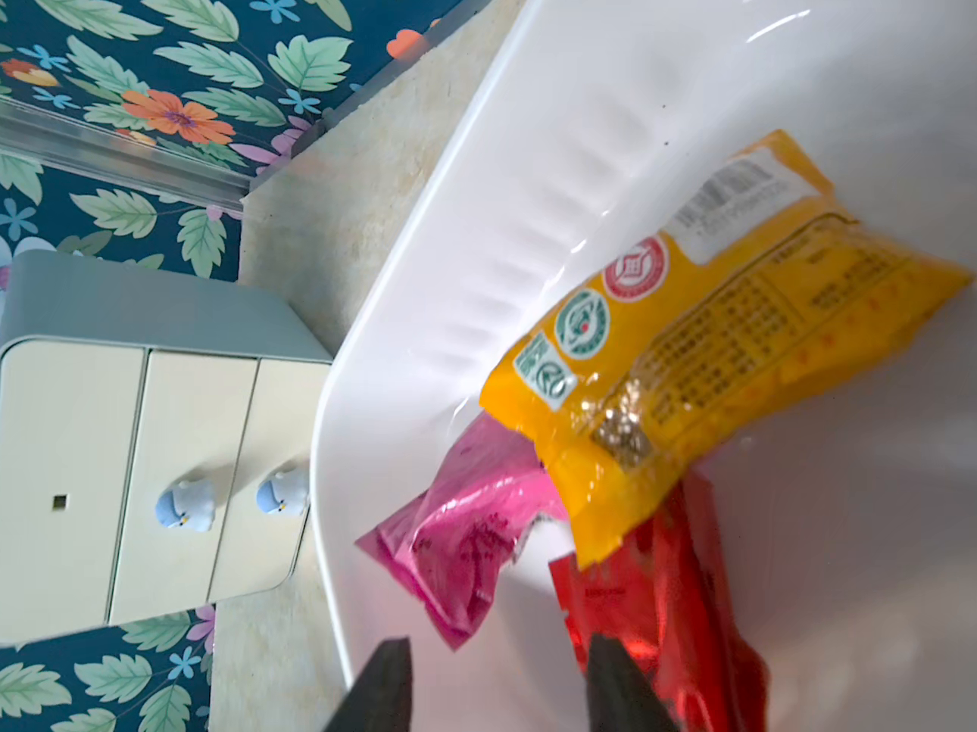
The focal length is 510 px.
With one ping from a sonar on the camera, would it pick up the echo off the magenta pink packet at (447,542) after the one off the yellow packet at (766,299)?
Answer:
Yes.
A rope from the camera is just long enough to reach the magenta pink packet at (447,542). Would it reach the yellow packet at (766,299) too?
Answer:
Yes.
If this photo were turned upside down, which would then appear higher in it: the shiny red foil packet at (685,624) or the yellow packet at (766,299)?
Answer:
The shiny red foil packet.
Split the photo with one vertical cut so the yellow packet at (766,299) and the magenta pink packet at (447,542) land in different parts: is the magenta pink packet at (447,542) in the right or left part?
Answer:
Left.
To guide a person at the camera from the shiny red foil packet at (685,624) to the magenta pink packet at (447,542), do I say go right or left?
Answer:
Left.
